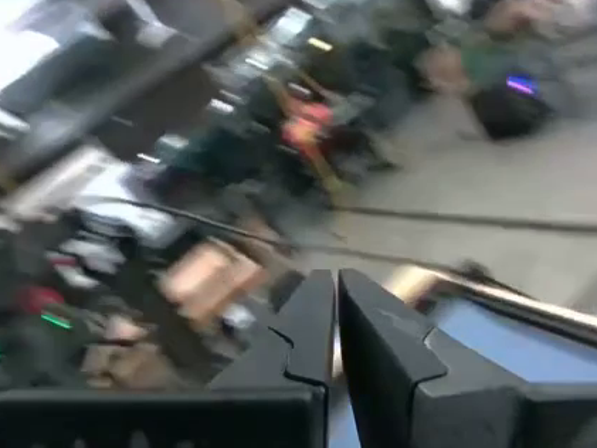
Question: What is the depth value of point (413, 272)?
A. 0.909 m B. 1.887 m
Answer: A.

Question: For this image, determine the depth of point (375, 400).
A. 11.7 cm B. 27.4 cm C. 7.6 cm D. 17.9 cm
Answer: C.

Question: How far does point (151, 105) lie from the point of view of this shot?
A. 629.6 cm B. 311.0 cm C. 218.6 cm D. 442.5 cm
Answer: D.

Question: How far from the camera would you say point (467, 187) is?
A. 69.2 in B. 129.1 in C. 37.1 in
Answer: B.

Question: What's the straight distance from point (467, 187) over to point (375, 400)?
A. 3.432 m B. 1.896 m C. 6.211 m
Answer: A.

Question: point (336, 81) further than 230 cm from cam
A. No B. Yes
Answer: B.

